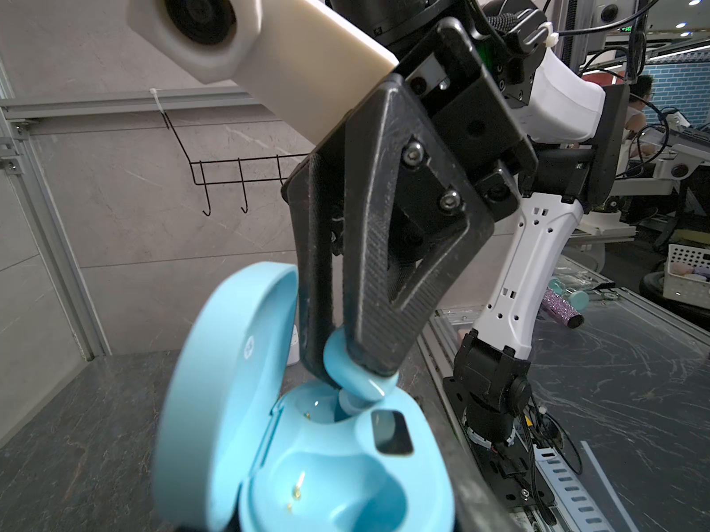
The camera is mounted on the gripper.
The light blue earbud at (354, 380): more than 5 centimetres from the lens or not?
Yep.
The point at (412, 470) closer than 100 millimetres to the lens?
Yep.
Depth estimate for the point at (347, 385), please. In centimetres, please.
7.4 centimetres.
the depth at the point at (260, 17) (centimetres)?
8.8 centimetres.
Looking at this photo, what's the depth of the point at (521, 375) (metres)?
0.388 metres.
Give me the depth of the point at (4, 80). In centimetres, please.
50.5 centimetres.
